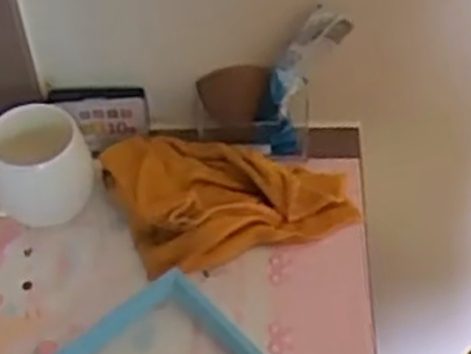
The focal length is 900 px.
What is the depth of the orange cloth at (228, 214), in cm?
80.0
